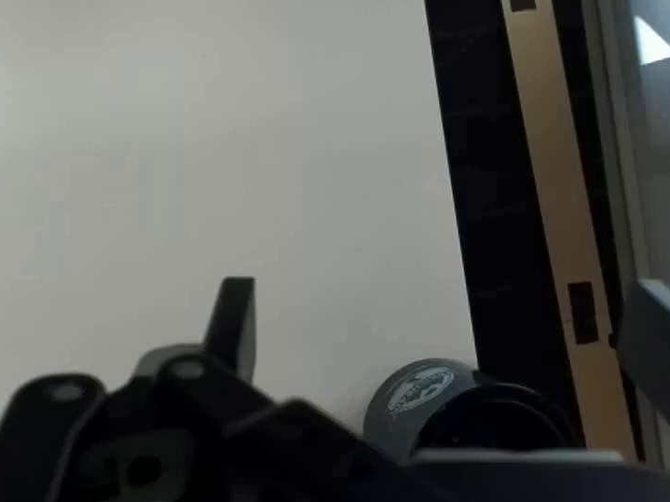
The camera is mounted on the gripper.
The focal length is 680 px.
Query: Between the cup at (420, 395) and pixel (512, 144), how much farther out is the latter, in cm?
Result: About 90.7 cm
Query: Based on this photo, what's the distance between the cup at (420, 395) and pixel (90, 456), in cm?
Result: About 31.5 cm
Query: How far are pixel (449, 245) and pixel (512, 144) from each other, in cm?
Result: About 91.4 cm
Query: Pixel (607, 56) and pixel (446, 344): distance, in cm?
Result: About 106.8 cm
Query: Relative to pixel (449, 245), how far back does pixel (607, 56) sit, in cm?
Result: About 87.1 cm
